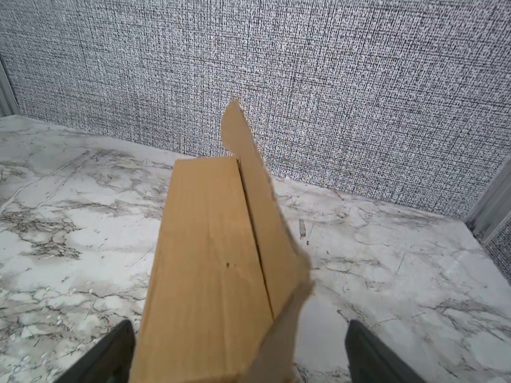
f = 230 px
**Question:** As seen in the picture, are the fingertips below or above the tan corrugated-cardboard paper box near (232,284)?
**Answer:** below

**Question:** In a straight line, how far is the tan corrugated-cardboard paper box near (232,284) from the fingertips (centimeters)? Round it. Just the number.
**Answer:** 2

